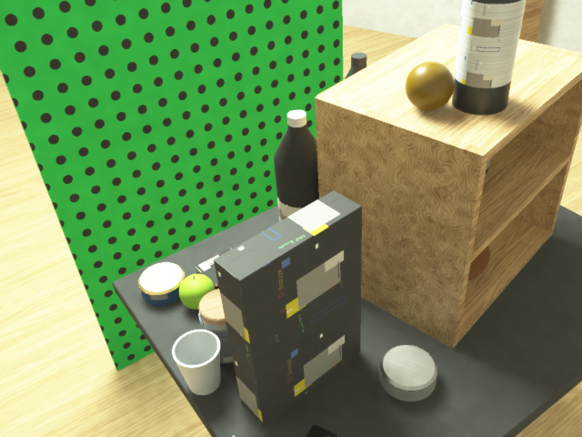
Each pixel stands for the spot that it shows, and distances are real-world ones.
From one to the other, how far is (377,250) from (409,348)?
0.526ft

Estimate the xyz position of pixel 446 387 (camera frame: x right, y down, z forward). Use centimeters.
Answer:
(23.6, 25.5, 88.9)

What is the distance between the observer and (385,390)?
2.908 feet

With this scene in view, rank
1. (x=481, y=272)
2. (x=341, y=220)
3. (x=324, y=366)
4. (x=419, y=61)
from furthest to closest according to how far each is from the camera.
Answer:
(x=481, y=272) → (x=419, y=61) → (x=324, y=366) → (x=341, y=220)

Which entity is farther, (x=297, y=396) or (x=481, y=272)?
(x=481, y=272)

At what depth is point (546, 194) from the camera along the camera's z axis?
1098mm

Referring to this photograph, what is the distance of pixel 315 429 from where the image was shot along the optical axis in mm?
847

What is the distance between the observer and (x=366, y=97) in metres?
0.870

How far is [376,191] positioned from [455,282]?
178 millimetres

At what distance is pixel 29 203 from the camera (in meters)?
2.457

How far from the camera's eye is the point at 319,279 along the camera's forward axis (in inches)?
30.80

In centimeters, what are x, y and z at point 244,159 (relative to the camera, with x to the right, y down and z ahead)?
(-12.9, -16.2, 162.6)

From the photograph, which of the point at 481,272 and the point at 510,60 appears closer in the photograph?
the point at 510,60

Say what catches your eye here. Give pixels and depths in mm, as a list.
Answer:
- cup [195,354]: 923 mm
- can [161,283]: 1060 mm

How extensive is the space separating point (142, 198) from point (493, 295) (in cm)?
88.9

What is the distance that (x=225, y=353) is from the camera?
0.930m

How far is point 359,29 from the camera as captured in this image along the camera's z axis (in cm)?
379.0

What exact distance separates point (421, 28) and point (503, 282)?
9.372 ft
